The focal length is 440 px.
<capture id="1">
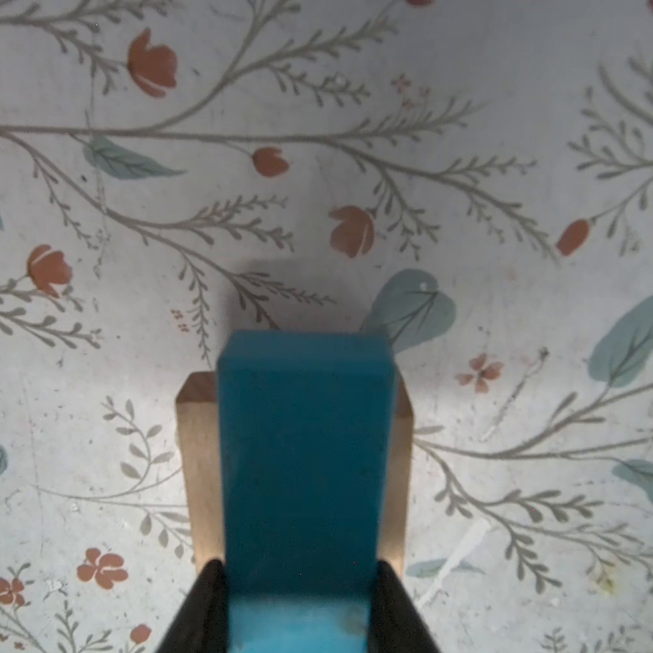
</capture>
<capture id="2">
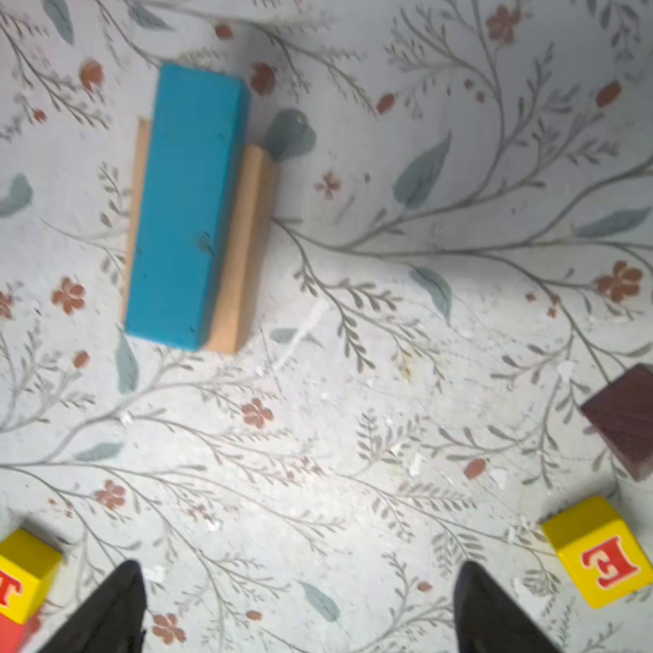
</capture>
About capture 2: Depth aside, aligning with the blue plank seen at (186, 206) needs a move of 0.038 m left and 0.057 m up.
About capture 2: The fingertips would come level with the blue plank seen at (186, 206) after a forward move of 0.094 m.
